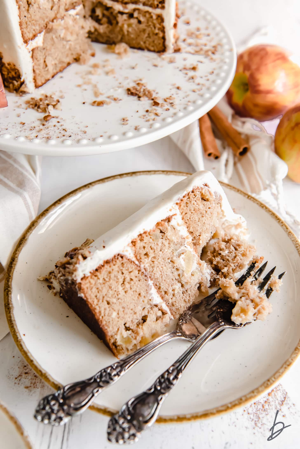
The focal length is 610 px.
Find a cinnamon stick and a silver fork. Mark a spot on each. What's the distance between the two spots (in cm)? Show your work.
Cinnamon stick: pixel (228, 132), depth ≈ 51.3 cm
Silver fork: pixel (111, 373), depth ≈ 32.5 cm
Gap across the image ≈ 17.8 cm
Depth gap = 51.3 − 32.5 = 18.8 cm
Straight-line distance = √(gap across the image² + depth gap²) = √(17.8² + 18.8²) = 25.9 cm
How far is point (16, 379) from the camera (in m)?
0.358
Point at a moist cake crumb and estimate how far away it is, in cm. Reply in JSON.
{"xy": [247, 299], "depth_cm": 36.2}
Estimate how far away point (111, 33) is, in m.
0.504
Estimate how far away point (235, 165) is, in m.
0.507
